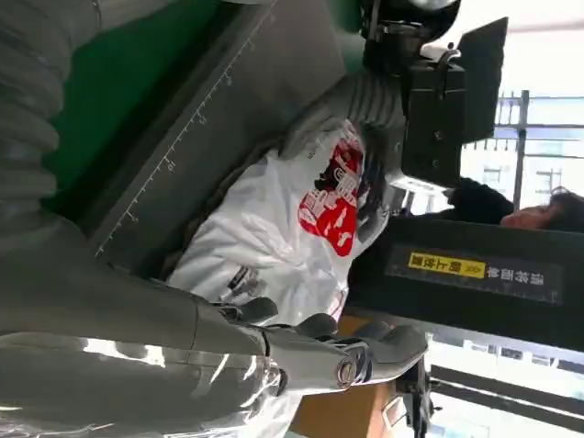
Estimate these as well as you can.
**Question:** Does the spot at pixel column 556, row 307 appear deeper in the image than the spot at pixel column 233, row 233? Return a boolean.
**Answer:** true

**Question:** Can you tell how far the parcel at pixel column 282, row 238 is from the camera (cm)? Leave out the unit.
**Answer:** 33.8

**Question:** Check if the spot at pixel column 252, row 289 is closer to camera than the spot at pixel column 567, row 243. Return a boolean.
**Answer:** true

